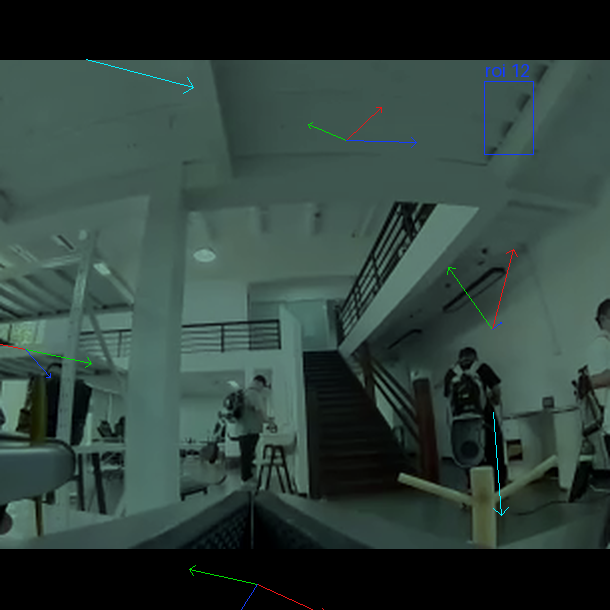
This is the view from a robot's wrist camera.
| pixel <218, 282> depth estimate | 6.76 m |
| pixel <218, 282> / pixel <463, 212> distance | 5.38 m |
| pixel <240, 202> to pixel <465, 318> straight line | 3.95 m |
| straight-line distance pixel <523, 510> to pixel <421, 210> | 3.42 m |
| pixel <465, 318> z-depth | 4.56 m |
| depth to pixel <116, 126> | 1.62 m |
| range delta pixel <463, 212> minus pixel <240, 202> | 0.49 m |
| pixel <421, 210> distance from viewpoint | 3.84 m |
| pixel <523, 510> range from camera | 1.85 m |
